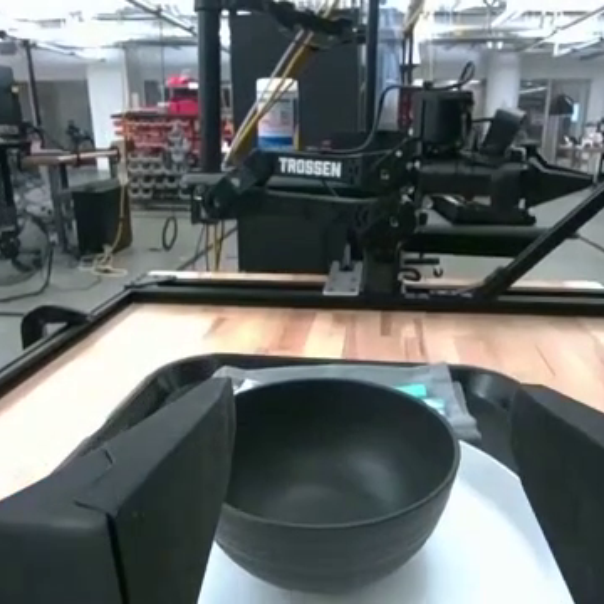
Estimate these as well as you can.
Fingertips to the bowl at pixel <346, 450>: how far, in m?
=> Approximately 0.251 m
